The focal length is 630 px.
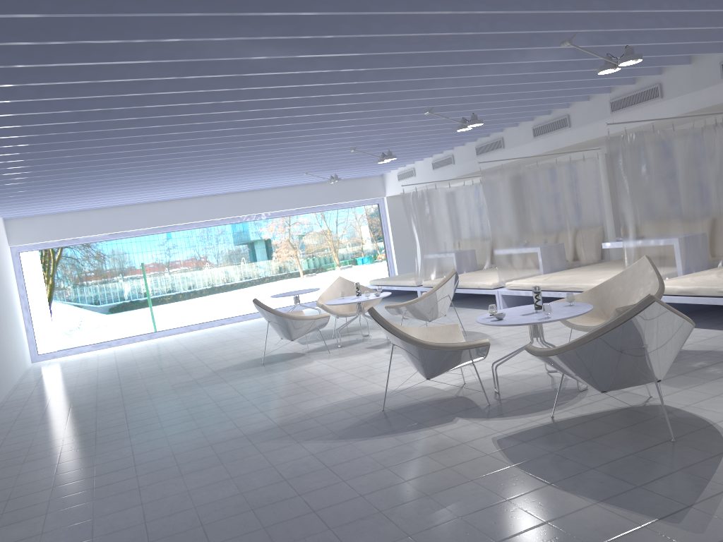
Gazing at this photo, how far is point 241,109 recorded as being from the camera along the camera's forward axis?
17.1 feet

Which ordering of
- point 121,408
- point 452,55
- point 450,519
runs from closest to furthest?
point 450,519, point 452,55, point 121,408

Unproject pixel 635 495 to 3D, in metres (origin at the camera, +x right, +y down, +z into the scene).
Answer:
(1.17, 0.96, 2.67)

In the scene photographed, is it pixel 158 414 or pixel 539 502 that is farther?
pixel 158 414

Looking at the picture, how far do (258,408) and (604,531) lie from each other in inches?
129

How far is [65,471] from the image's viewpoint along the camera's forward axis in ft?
14.0

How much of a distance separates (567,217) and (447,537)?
22.2 ft

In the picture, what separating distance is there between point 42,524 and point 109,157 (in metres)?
4.07

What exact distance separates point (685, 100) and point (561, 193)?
2.40 metres

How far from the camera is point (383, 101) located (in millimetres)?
5701

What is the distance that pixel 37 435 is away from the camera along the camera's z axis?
213 inches

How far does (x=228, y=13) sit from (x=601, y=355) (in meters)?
2.59

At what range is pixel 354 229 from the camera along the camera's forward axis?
1471 cm

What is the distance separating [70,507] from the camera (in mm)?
3571

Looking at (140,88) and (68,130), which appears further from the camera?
(68,130)

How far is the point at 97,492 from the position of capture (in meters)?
3.76

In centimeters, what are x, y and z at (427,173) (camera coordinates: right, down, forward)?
(120, -177, 1134)

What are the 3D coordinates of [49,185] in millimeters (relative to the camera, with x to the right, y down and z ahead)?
(-3881, -1068, 7795)

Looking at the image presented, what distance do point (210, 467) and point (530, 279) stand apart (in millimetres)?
5148

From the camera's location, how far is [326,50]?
401cm

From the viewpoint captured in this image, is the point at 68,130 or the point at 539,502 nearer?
the point at 539,502

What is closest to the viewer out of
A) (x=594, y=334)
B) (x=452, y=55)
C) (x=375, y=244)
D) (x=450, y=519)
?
(x=450, y=519)

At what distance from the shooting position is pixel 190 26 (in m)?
3.34
